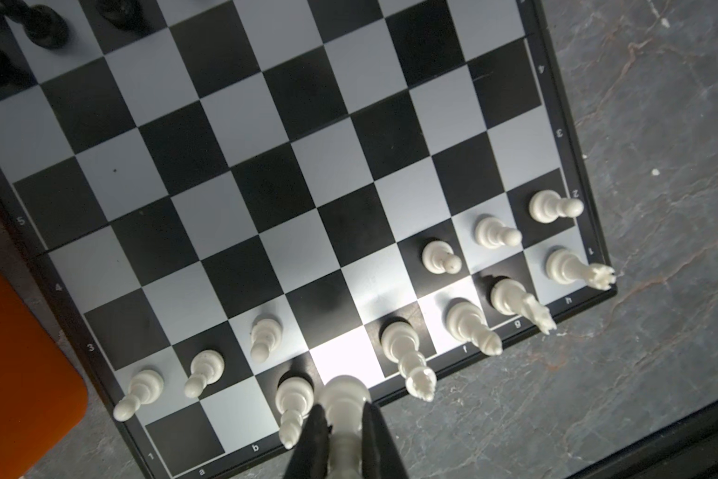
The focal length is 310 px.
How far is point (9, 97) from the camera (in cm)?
14.1
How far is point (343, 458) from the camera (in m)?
0.08
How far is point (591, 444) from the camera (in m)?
0.21
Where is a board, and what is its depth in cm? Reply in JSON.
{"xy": [289, 158], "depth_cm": 15.4}
